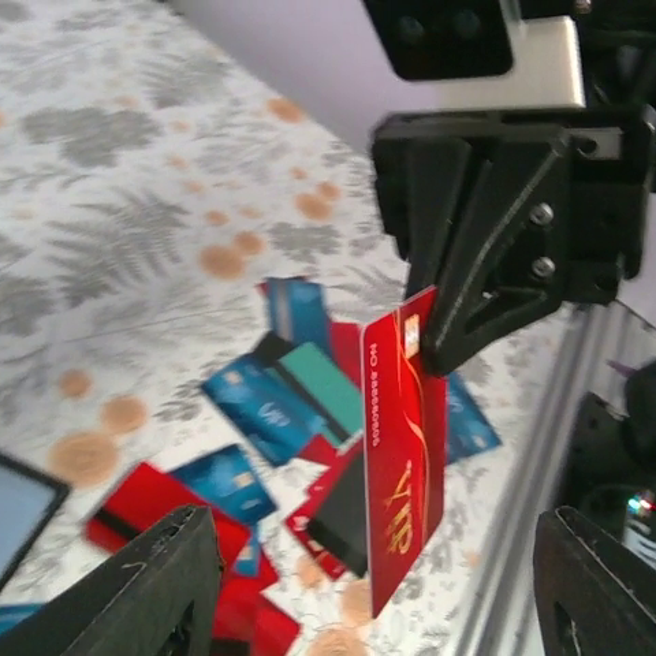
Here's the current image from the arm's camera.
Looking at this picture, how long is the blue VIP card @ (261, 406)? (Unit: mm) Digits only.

87

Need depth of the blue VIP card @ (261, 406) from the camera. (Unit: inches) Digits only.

17.7

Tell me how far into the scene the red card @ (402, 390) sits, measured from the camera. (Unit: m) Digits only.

0.155

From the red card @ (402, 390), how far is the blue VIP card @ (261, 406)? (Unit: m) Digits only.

0.311

